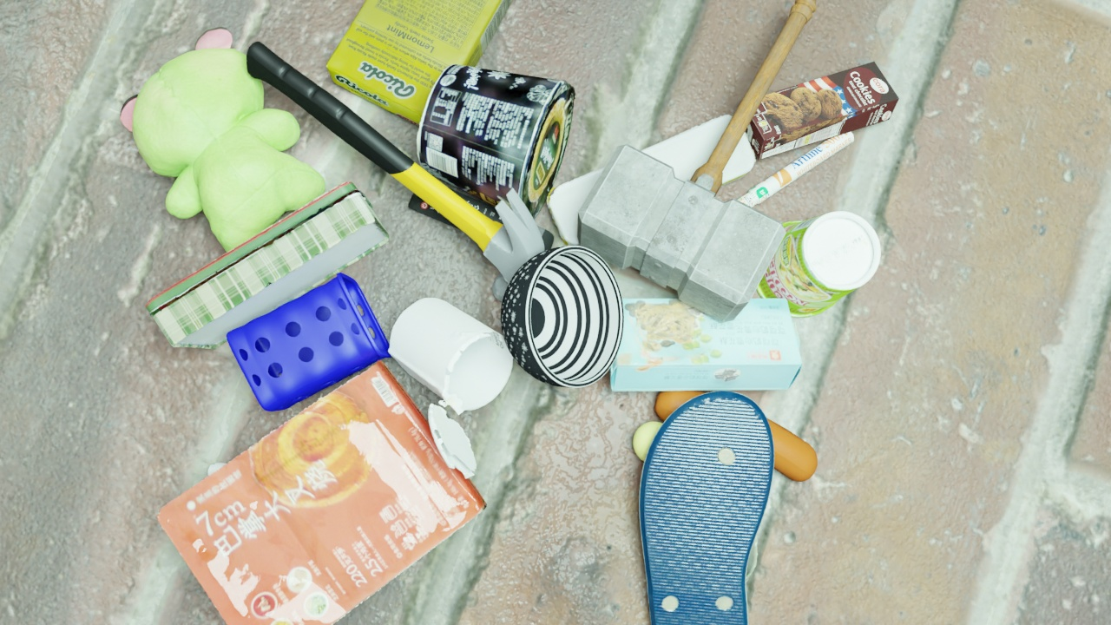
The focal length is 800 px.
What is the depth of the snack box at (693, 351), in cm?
74.7
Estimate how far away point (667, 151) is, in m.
0.764
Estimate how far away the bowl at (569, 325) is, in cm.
69.3
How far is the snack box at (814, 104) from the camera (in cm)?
79.0
